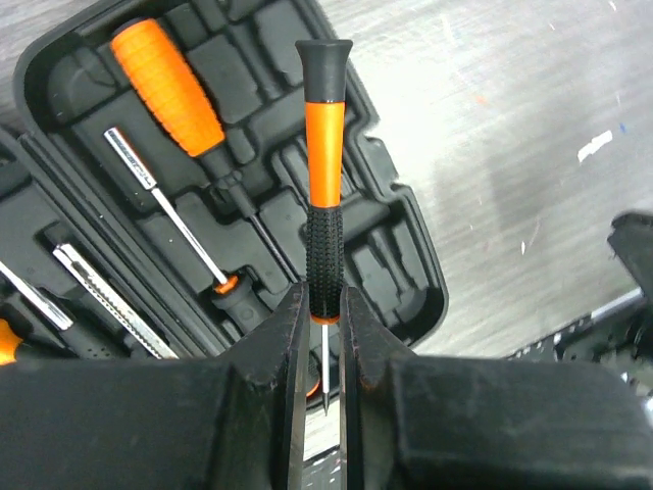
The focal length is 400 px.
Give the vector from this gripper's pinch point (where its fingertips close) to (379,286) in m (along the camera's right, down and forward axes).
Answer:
(0.036, 0.009, 0.110)

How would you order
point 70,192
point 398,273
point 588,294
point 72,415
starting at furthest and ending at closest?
point 588,294 > point 398,273 > point 70,192 > point 72,415

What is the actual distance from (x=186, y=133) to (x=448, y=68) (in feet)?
0.542

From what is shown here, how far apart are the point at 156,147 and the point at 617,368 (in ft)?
1.395

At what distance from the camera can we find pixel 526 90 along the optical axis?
0.882ft

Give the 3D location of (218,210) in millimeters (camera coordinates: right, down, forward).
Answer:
(-61, -20, 224)

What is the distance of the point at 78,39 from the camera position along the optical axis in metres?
0.177

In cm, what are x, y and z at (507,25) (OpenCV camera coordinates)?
(11.4, -14.0, 25.0)

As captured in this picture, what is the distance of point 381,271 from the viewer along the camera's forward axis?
0.841ft

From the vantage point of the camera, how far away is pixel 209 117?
0.197m

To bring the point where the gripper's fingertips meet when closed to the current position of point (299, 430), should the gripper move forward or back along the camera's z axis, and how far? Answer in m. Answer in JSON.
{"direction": "back", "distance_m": 0.039}

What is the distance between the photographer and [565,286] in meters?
0.339

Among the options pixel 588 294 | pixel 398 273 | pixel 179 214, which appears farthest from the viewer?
pixel 588 294

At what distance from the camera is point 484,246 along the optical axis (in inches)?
11.90

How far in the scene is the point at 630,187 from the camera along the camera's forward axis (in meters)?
0.321

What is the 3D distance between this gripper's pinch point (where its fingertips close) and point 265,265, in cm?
9.3

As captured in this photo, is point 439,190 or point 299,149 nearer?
point 299,149

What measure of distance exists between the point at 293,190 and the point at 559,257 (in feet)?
0.776

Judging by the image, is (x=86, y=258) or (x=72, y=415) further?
(x=86, y=258)

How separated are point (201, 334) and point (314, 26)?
17.8cm

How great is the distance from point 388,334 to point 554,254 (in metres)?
0.285

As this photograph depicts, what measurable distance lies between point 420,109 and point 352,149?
0.067 m

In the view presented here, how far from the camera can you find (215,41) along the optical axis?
191mm

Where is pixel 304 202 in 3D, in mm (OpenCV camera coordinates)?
(-13, -26, 231)

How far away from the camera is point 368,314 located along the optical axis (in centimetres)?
10.9

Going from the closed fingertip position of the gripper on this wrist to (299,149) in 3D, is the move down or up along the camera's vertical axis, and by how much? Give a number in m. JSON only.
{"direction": "up", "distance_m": 0.070}

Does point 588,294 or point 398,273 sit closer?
point 398,273
